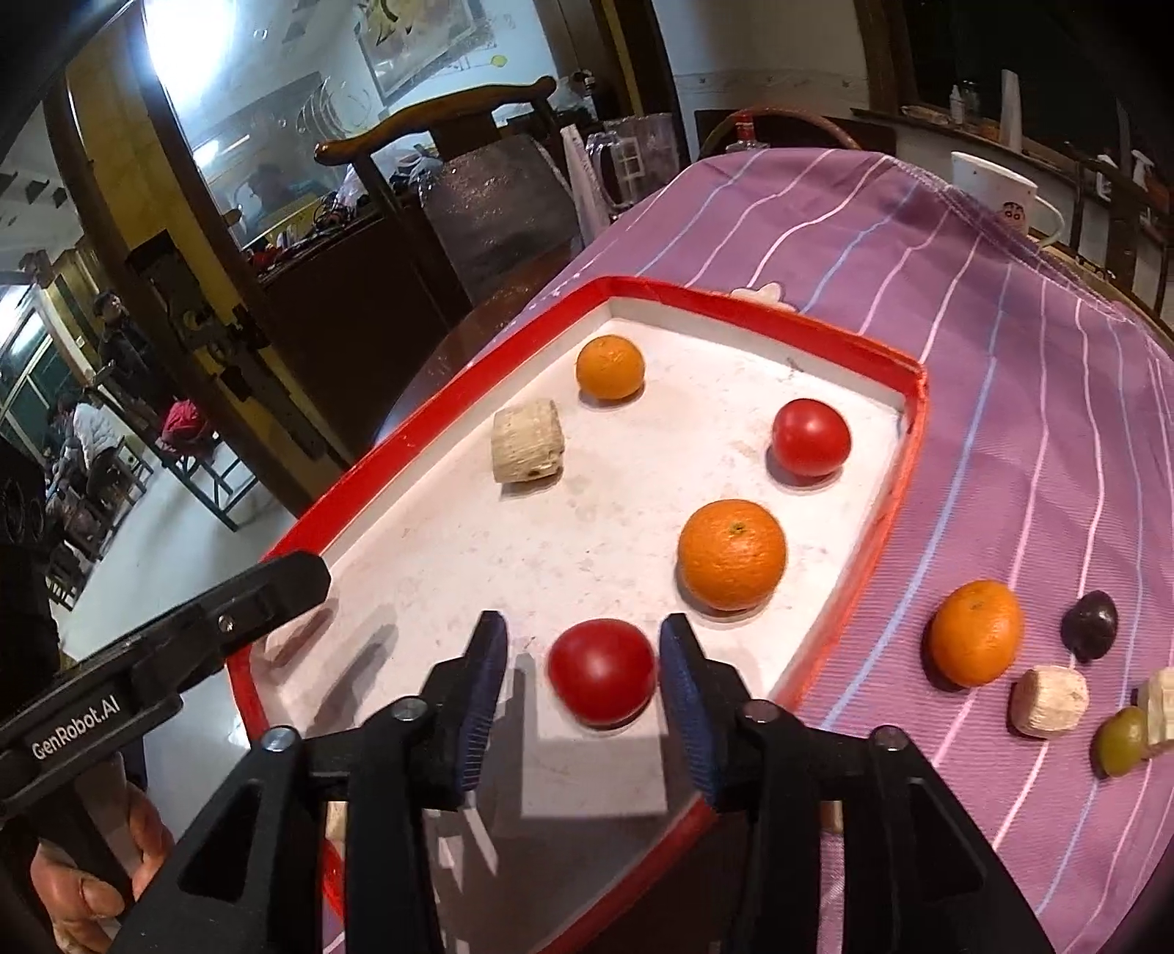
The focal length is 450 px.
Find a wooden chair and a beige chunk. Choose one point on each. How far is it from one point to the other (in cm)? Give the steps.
Wooden chair: at (467, 142), depth ~ 50.8 cm
Beige chunk: at (527, 441), depth ~ 18.5 cm
Offset in the image plane ~ 55.1 cm
Depth offset = 50.8 - 18.5 = 32.3 cm
Total distance = sqrt(offset in the image plane**2 + depth offset**2) = sqrt(55.1**2 + 32.3**2) = 63.9 cm
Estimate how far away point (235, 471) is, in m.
1.909
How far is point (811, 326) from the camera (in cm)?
18.8
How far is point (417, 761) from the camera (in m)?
0.068
